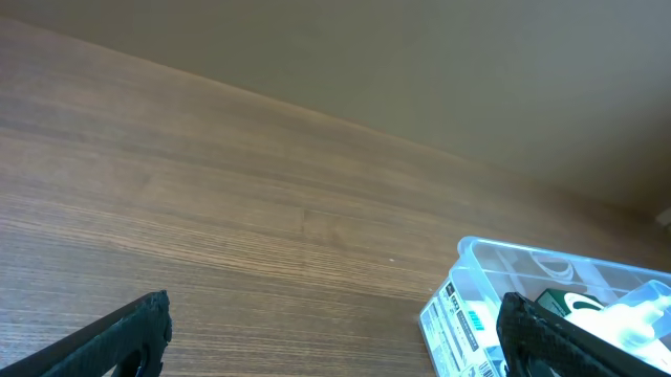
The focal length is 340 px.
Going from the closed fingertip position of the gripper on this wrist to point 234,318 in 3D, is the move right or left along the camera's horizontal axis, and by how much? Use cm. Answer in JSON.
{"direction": "left", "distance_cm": 7.8}

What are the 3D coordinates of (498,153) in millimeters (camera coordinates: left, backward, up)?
(-339, -713, 75)

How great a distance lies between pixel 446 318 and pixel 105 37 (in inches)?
23.61

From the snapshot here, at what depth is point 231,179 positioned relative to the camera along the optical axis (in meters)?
0.385

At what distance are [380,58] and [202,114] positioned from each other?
0.977ft

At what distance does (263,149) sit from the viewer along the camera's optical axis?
0.457 m

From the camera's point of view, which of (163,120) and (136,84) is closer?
(163,120)

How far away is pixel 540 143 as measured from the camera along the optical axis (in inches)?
27.83

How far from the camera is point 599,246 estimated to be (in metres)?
0.614

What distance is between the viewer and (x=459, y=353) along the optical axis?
257 mm

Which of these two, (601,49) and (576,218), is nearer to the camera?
(601,49)

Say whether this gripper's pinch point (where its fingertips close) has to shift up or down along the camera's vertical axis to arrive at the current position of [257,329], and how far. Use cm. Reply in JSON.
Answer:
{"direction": "down", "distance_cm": 7.4}

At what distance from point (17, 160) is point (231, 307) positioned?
0.235 meters

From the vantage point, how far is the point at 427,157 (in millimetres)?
634

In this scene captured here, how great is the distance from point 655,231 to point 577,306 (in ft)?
2.303

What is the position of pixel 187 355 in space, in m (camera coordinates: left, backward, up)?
(0.101, -0.227, -0.112)

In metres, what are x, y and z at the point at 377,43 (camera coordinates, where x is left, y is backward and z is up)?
(-0.066, -0.551, 0.237)

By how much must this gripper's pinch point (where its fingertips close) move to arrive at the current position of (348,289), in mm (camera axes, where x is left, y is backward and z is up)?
(-12, -229, -62)

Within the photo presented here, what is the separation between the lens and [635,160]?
76.0 cm

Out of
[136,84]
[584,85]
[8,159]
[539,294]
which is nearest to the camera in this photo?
[8,159]

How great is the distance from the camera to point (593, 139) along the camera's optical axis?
711mm

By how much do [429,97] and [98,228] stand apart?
0.538m

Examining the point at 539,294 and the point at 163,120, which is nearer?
the point at 539,294

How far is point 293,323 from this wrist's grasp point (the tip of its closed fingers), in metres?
0.198

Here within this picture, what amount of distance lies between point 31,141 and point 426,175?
511 mm

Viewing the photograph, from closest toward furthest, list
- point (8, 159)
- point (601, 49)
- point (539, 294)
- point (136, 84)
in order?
point (8, 159)
point (539, 294)
point (136, 84)
point (601, 49)

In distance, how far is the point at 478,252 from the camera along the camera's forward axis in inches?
11.16
